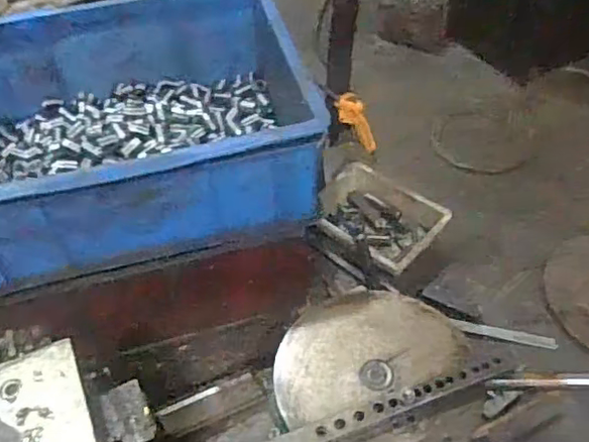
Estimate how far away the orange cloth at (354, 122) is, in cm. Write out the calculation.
Endpoints: (350, 92), (370, 154)
Physical size ≈ 10.8 cm
Size in pixels = √((370 - 350)² + (154 - 92)²) = 65 px
Focal length ≈ 590 px
Distance from the camera = focal length × physical size / size in pixels = 590 × 10.8 / 65 = 98.0 cm
